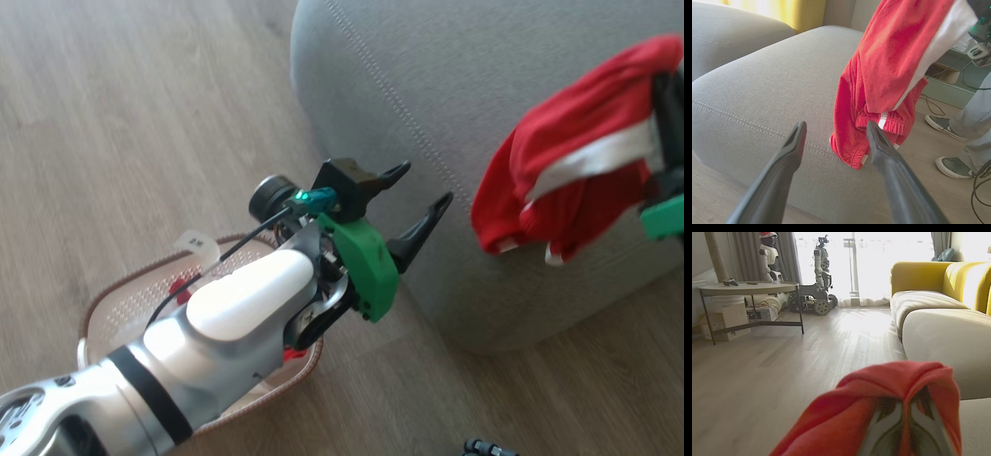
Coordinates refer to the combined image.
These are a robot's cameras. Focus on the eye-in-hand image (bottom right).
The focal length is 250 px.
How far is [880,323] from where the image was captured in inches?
106.30

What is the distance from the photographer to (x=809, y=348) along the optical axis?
2019 mm

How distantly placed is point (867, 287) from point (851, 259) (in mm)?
461

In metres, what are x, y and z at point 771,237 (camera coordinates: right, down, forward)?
(-0.840, -1.319, 3.361)

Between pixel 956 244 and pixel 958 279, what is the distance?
1.31 meters

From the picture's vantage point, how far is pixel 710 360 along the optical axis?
6.386 feet

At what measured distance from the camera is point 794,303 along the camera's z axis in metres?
3.55

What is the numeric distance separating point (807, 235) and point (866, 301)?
3.991ft

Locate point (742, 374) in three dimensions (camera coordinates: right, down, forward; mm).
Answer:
(-568, 183, 1665)

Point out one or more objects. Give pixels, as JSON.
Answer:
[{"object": "clothing", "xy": [885, 384]}]

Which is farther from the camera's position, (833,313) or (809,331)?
(833,313)

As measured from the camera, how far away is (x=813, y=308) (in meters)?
3.36

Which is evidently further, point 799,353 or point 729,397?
point 799,353

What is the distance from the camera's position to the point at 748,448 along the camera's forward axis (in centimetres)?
99.1

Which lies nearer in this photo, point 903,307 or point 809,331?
point 903,307

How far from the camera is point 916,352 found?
108.2cm

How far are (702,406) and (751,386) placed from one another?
23.7cm

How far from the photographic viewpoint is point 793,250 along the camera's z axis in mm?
3582
